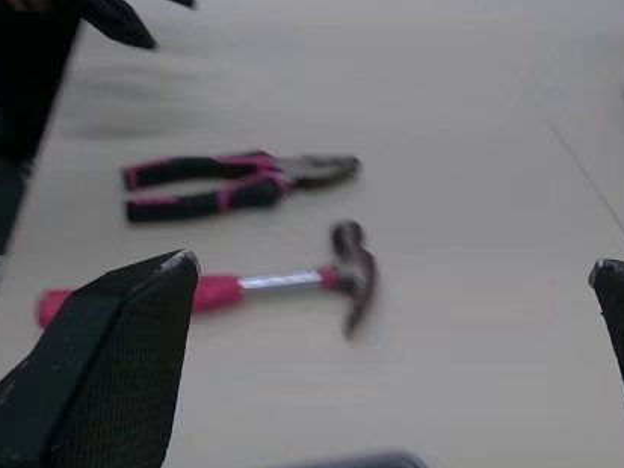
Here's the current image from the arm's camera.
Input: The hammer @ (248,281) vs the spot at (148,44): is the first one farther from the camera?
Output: No
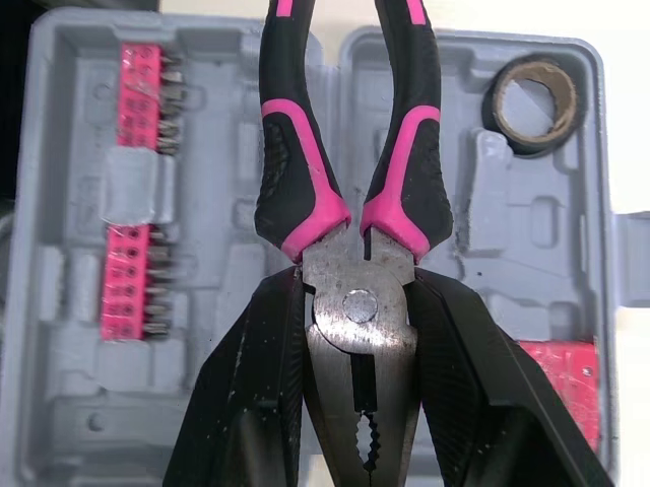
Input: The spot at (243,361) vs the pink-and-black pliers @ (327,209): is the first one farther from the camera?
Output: No
